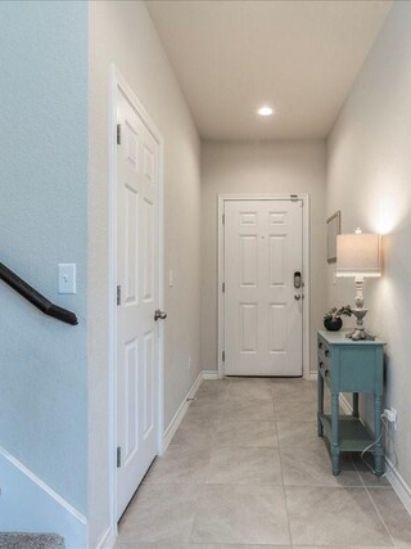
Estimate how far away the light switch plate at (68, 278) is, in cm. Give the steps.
Edge pixels: (66, 263), (66, 294)
True size ≈ 11.8 cm
Size in pixels = 294 - 263 = 31 px
Focal length ≈ 370 px
Distance from the camera = focal length · true size / size in pixels = 370 · 11.8 / 31 = 140.8 cm
